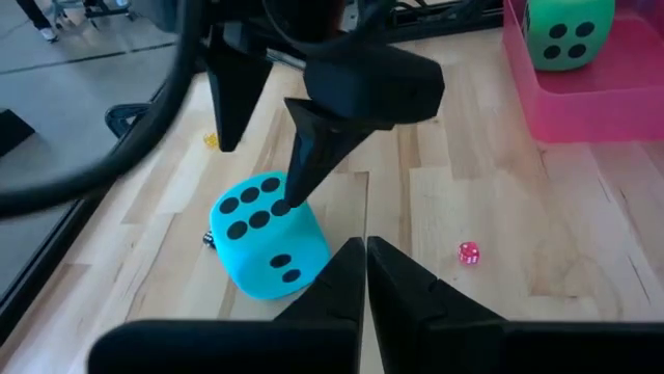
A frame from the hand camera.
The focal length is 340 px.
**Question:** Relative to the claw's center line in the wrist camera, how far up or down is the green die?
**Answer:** 10.2 cm up

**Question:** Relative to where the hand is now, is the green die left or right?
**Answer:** Right

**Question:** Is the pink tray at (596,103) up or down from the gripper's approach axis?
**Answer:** Up

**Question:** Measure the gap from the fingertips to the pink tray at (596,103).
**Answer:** 30.9 cm

